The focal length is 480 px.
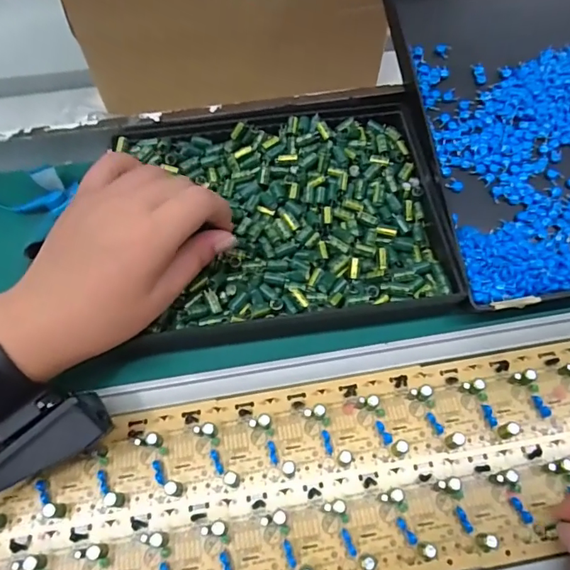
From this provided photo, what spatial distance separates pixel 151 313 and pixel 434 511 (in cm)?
20.4

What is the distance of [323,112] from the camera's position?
0.369 metres

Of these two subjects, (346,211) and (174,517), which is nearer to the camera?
(174,517)

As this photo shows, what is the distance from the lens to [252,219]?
13.41 inches

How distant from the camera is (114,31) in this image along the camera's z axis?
46.9 cm

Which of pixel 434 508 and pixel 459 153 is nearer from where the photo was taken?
pixel 434 508

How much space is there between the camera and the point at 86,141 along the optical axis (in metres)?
0.358

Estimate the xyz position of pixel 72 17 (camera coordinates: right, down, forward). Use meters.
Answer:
(-0.196, -0.246, 0.439)

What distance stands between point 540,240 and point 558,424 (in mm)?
125

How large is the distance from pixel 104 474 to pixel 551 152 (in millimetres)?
382

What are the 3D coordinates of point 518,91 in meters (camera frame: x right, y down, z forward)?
(0.177, -0.147, 0.362)

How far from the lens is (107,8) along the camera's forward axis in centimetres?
44.9

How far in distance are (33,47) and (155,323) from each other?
625 millimetres

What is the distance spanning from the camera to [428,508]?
0.286 metres

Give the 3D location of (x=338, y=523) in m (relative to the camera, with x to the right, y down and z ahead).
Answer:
(0.032, 0.141, 0.283)

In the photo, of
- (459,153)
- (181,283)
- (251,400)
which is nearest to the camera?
(181,283)

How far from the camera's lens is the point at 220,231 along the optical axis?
280mm

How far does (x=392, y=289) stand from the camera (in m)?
0.308

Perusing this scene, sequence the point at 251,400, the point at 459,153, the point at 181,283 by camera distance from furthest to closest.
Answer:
1. the point at 459,153
2. the point at 251,400
3. the point at 181,283

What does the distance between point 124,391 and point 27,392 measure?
2.47 inches

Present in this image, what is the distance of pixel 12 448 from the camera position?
25.7 cm

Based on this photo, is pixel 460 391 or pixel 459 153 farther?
pixel 459 153

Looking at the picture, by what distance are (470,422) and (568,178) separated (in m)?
0.194
